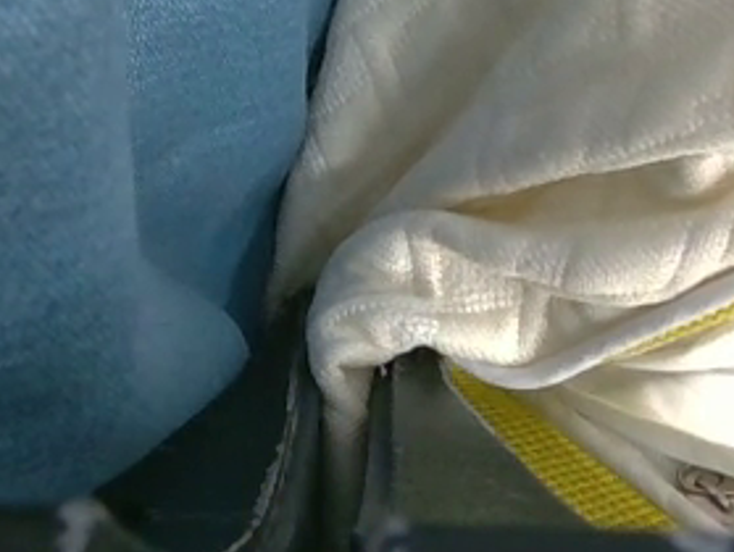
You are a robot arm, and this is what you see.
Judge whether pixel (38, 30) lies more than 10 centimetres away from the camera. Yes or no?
no
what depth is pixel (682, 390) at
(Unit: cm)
approx. 11.8 centimetres
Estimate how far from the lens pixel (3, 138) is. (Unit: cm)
approx. 7.1 centimetres
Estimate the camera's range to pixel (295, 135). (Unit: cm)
approx. 12.3 centimetres
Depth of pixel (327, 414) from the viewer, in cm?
approx. 10.2 centimetres
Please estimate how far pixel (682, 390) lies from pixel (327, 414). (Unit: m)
approx. 0.043 metres
